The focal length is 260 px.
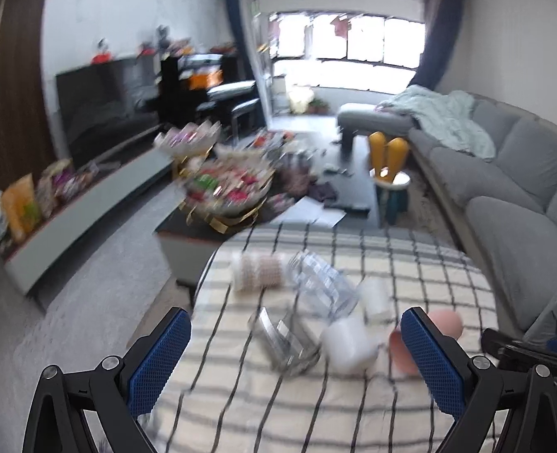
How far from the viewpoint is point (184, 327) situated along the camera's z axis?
9.9 cm

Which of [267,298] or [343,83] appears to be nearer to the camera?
[267,298]

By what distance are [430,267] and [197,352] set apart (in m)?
0.473

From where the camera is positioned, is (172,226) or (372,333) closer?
(372,333)

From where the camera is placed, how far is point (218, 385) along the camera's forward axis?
29.7cm

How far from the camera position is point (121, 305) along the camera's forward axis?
1003 millimetres

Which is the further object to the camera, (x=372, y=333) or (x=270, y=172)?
(x=270, y=172)

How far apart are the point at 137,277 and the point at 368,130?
230.2cm

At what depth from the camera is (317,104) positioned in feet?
14.164

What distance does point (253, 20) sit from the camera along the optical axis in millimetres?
2592

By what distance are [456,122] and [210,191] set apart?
2.101 m

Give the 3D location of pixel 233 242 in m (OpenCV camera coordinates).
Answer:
(-0.099, 0.034, 0.559)

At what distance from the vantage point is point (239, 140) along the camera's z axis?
2.966m

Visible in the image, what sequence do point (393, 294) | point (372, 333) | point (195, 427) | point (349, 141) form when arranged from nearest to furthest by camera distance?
point (195, 427)
point (372, 333)
point (393, 294)
point (349, 141)

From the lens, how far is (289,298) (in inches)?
16.81

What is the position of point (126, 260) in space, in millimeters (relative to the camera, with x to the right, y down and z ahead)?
(-872, 183, 1265)

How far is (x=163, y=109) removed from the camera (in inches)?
86.37

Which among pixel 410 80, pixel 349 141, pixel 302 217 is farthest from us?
pixel 410 80

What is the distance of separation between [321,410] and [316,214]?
60.0 cm

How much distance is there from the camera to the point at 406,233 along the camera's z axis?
554 millimetres

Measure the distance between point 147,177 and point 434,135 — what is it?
225.9 centimetres

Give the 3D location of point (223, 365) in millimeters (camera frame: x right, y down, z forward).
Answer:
(-84, 199, 325)

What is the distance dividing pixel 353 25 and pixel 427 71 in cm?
180.0
